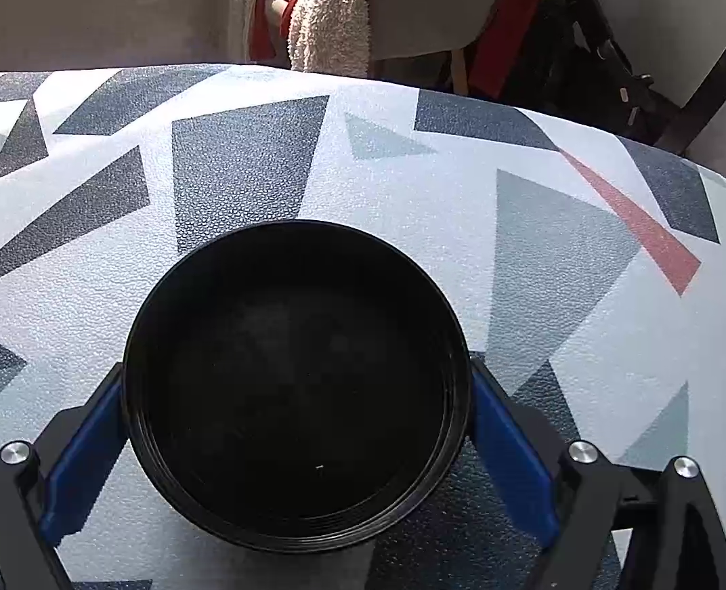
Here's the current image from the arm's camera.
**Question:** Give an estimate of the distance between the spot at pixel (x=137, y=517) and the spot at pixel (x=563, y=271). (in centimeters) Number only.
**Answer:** 21.5

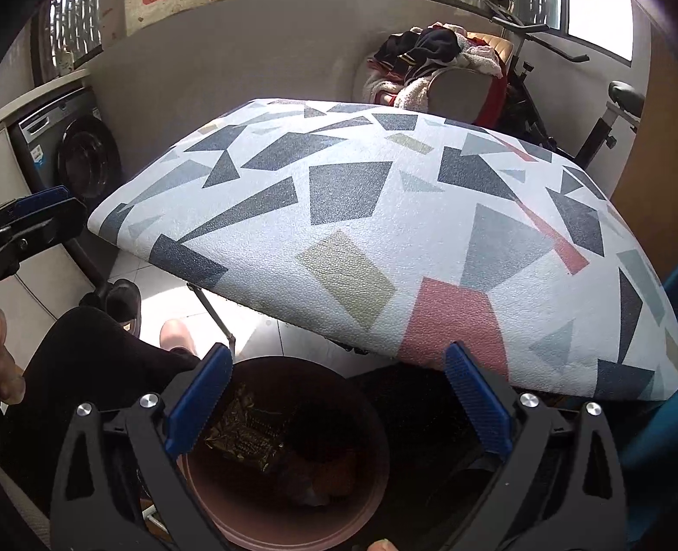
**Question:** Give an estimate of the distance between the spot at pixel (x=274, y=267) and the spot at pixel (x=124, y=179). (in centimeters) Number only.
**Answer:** 149.8

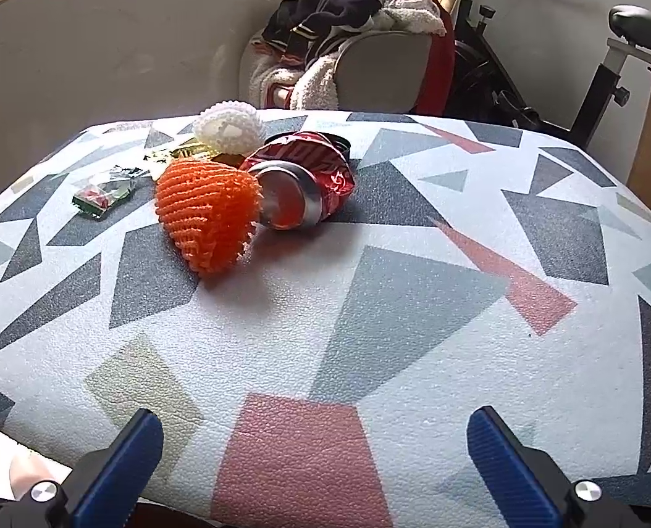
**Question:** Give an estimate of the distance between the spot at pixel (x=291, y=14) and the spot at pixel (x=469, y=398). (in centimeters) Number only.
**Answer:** 119.8

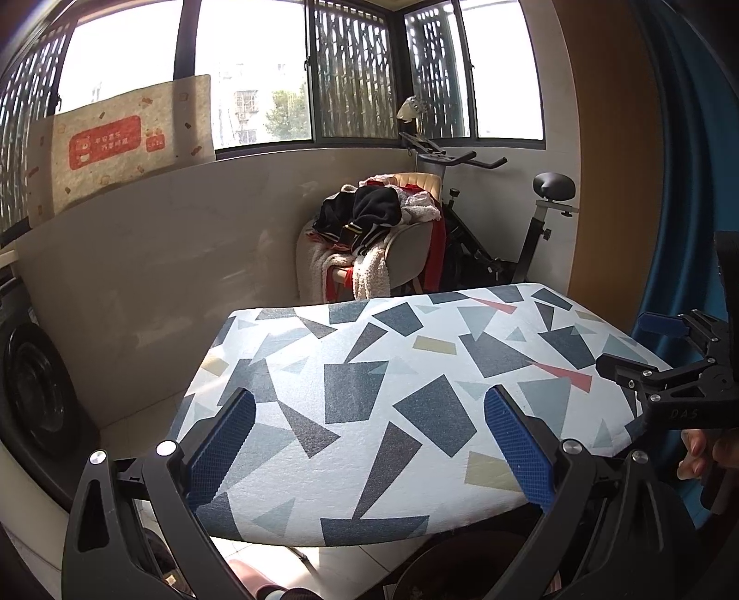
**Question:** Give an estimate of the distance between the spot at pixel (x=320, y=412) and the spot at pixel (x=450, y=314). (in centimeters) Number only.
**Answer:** 39.8

